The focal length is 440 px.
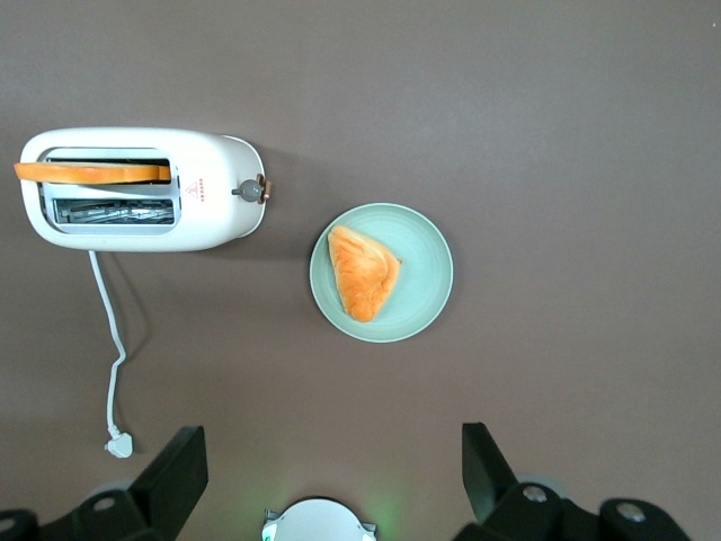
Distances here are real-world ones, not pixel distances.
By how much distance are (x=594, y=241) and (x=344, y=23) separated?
1.473 ft

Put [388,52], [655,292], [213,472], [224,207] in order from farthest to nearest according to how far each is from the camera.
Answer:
[213,472] > [655,292] > [388,52] > [224,207]

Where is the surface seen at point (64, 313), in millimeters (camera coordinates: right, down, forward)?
(-450, 63, 643)

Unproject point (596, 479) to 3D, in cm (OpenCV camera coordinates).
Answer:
(36.6, 32.9, 68.0)

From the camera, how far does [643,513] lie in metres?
0.086

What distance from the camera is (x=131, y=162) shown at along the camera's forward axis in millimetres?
462

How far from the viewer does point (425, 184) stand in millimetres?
594

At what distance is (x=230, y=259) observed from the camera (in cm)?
62.2

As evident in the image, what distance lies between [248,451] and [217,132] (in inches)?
19.02

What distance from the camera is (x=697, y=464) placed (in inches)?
26.46

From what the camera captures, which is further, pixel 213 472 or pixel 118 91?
pixel 213 472

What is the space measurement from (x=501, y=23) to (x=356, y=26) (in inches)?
7.35

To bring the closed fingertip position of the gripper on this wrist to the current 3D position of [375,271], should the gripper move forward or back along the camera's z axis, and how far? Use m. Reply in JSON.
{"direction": "forward", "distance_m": 0.423}

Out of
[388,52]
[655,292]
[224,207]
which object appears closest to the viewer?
[224,207]

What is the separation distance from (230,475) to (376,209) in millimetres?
483

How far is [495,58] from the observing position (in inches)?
22.08

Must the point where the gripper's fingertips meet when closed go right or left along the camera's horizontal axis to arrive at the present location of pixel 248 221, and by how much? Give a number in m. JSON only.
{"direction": "left", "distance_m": 0.135}

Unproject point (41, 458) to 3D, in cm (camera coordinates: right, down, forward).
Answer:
(-52.2, 30.0, 69.2)

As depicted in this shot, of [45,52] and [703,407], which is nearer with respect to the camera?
[45,52]

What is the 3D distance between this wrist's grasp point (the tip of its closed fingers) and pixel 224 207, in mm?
352

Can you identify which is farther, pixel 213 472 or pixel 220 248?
pixel 213 472

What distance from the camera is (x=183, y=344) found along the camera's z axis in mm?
649

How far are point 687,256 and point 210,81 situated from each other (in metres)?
0.702

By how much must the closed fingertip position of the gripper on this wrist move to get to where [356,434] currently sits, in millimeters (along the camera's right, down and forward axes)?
(-4, 199, 517)

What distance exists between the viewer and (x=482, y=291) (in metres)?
0.622

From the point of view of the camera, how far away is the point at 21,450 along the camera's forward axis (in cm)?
68.9

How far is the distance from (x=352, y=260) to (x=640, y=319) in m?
0.429
